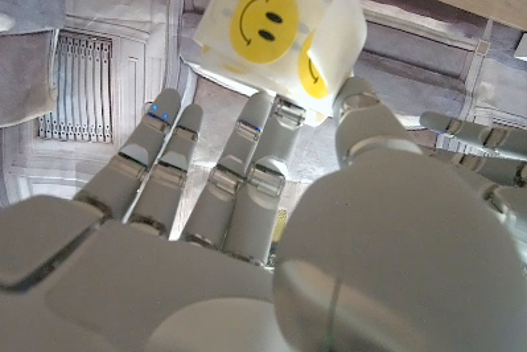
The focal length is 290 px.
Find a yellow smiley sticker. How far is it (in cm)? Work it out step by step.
Position in the image: (264, 23)
Edge pixels: (234, 12), (296, 32)
Span in the image = √((296 - 234)² + (32 - 12)²) = 65 px
Physical span ≈ 2.7 cm
Distance = focal length × physical span / span in the image = 290 × 2.7 / 65 = 12.0 cm
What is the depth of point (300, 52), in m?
0.118
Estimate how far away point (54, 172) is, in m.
0.599
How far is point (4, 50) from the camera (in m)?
0.518
